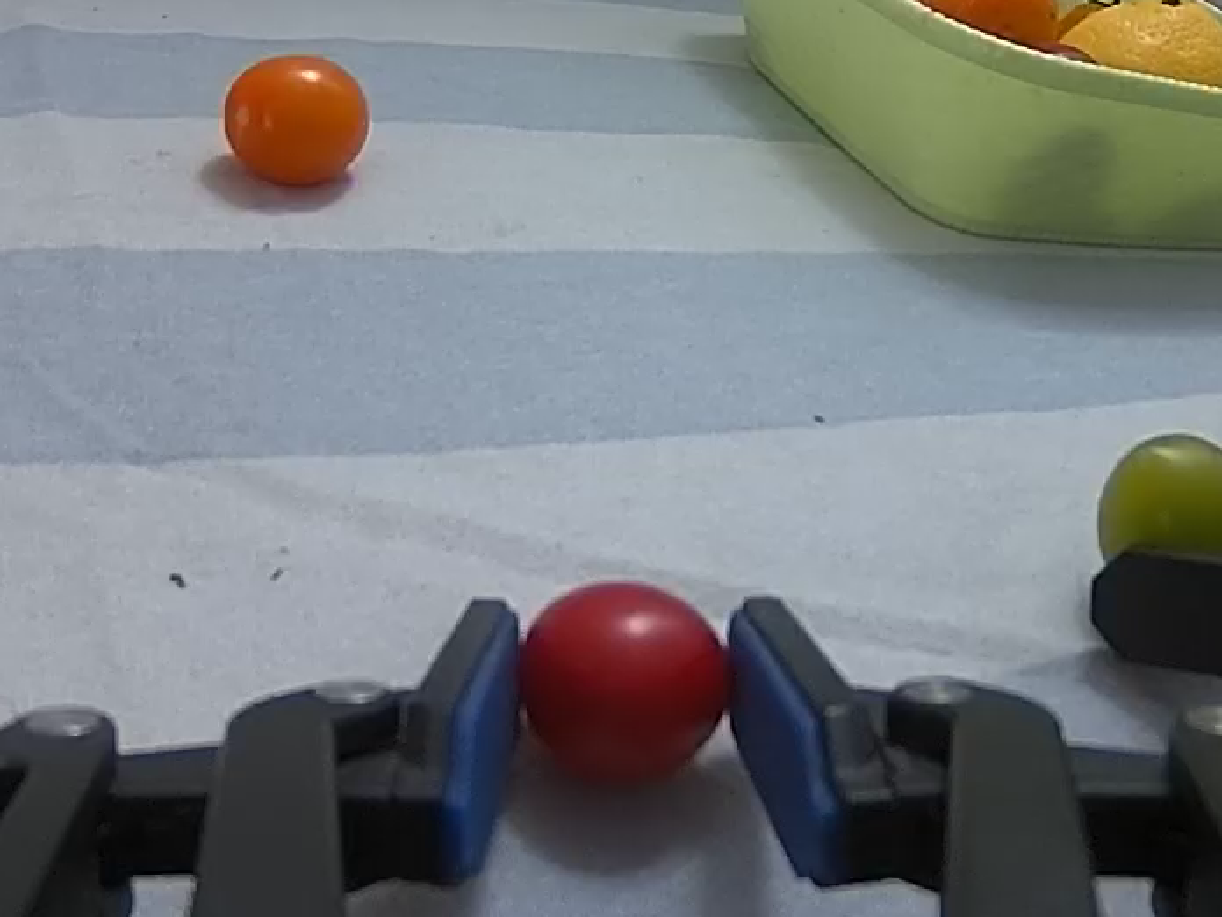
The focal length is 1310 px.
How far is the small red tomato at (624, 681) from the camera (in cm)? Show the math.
Physical size ≈ 2.4 cm
Opposite edges: (624, 582), (624, 782)
Apparent size = 782 - 582 = 200 px
Distance from the camera = focal length × physical size / apparent size = 1310 × 2.4 / 200 = 15.7 cm
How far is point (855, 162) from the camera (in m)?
0.357
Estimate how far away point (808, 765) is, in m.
0.112
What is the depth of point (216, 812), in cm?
8.2
